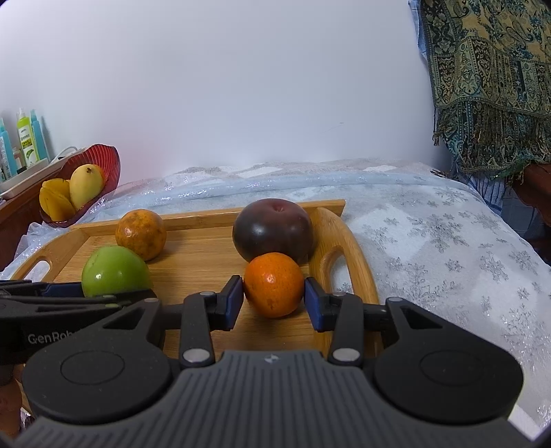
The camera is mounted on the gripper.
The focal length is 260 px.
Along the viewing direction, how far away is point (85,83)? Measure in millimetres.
502 millimetres.
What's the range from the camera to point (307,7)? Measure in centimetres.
40.5 centimetres.
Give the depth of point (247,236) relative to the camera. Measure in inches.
7.7 inches.
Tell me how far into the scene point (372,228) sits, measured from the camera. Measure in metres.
0.256 metres.
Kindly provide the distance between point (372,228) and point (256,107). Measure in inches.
16.0 inches.
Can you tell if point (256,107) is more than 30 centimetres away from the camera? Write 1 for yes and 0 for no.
1
